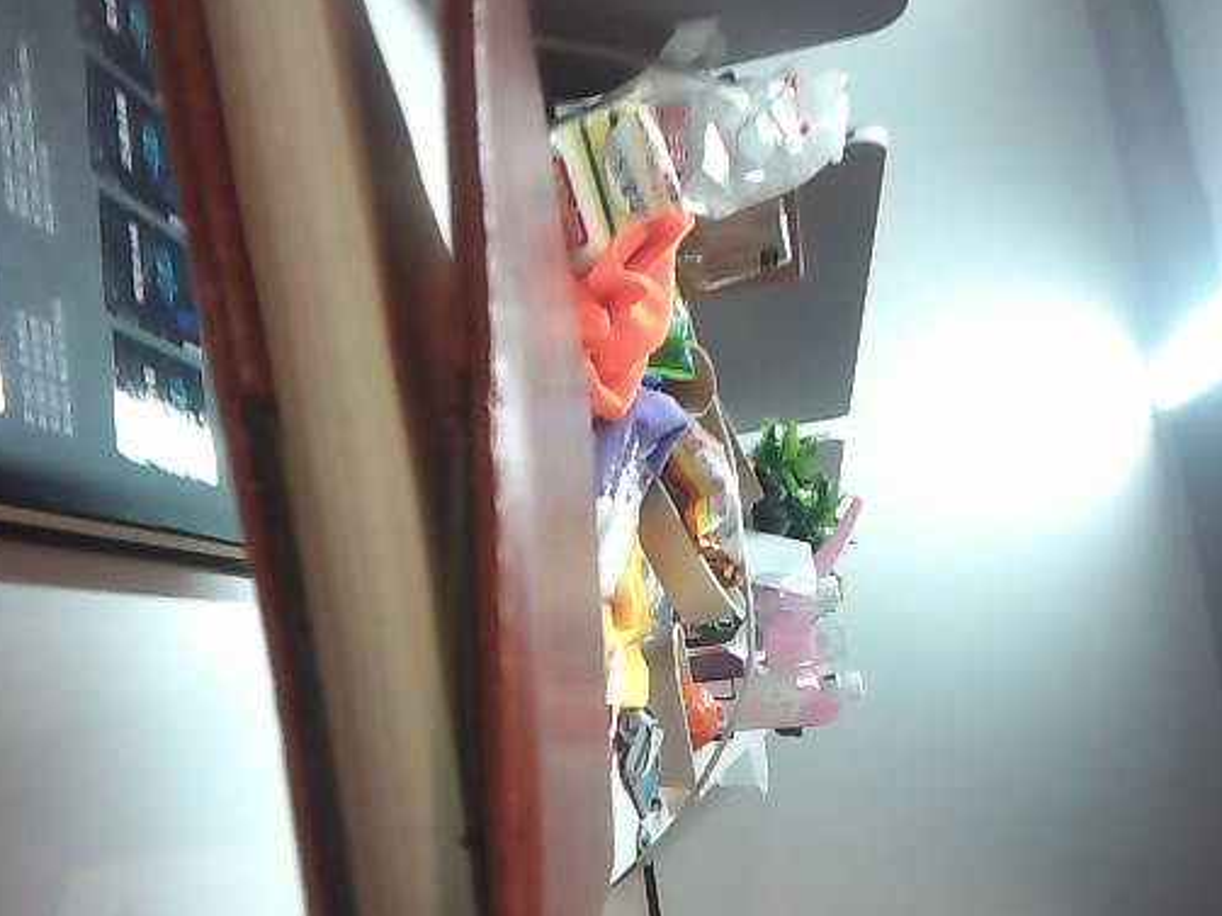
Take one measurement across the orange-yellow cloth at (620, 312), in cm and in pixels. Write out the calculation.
Real size ≈ 16.3 cm
Endpoints: (598, 417), (641, 220)
Size in the image = √((641 - 598)² + (417 - 220)²) = 202 px
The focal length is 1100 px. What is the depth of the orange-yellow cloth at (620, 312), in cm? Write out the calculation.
Depth = focal length · real size / size in the image = 1100 · 16.3 / 202 = 88.8 cm
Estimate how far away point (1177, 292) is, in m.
4.466
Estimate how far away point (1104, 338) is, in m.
4.489
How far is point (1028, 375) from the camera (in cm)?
449.6
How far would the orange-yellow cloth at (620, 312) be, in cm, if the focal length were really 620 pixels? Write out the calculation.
Depth = focal length · real size / size in the image = 620 · 16.3 / 202 = 50.0 cm
